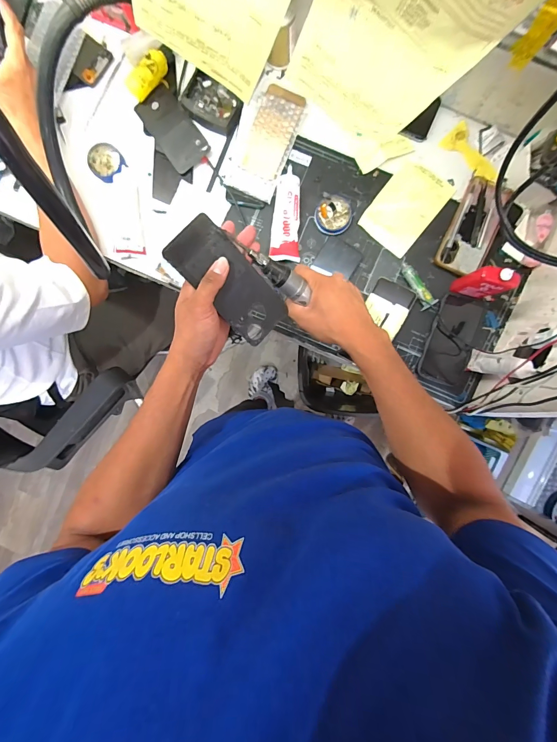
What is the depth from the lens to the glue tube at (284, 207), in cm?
57.9
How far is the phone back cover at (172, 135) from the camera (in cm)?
58.8
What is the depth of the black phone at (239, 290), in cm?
40.3
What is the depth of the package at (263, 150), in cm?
57.6
